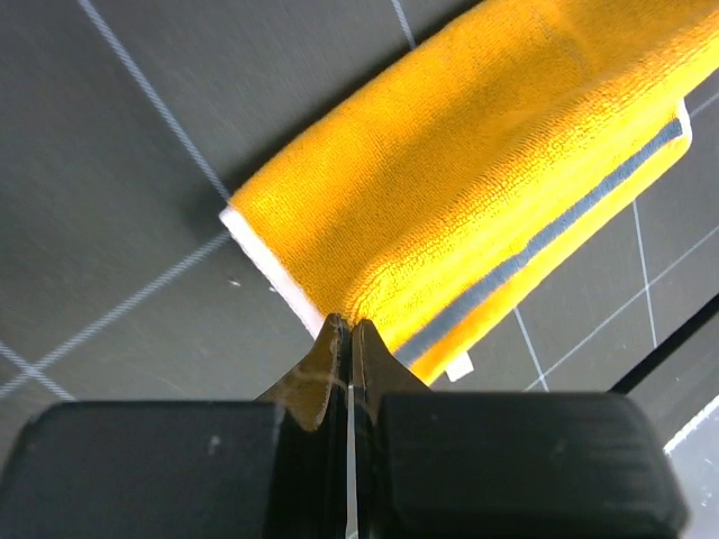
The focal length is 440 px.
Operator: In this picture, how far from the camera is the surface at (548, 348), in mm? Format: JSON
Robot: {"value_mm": 309}
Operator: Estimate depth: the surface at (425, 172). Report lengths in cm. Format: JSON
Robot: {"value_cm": 17.5}
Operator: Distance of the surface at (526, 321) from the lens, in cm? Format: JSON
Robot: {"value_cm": 28.8}
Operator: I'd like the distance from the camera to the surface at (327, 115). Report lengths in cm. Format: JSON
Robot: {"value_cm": 17.9}
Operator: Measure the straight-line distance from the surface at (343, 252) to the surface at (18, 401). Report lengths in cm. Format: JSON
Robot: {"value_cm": 14.7}
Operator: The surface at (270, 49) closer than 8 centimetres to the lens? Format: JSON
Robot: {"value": false}
